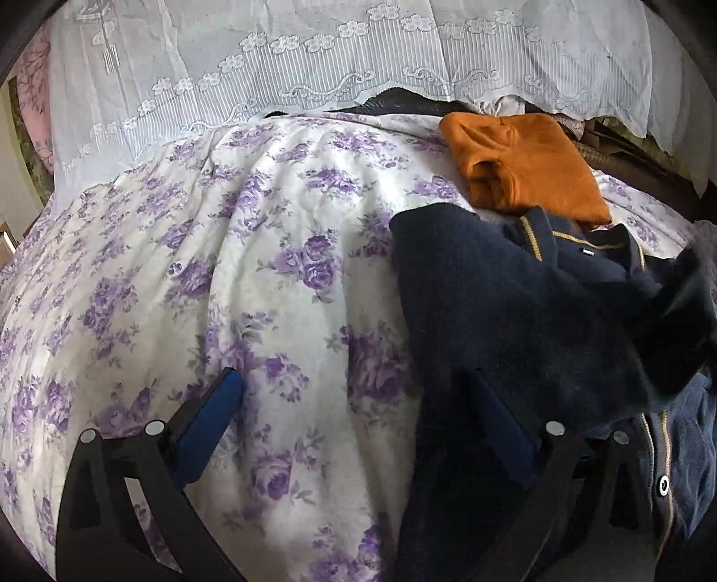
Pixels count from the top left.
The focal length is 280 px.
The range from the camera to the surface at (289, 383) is 0.109 m.
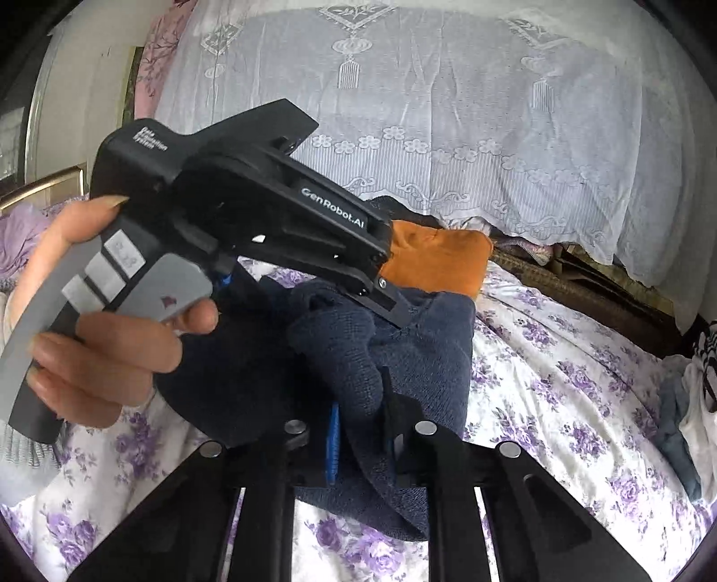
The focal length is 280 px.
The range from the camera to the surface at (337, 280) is 0.127 m.
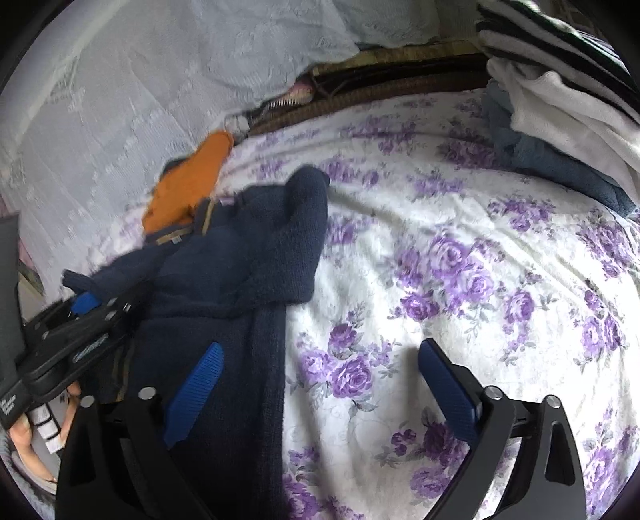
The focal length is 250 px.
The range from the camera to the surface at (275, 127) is 0.469 m.
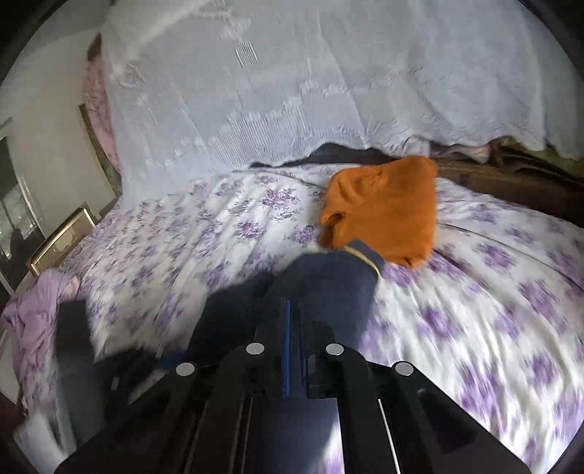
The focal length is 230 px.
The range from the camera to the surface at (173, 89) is 0.505 m.
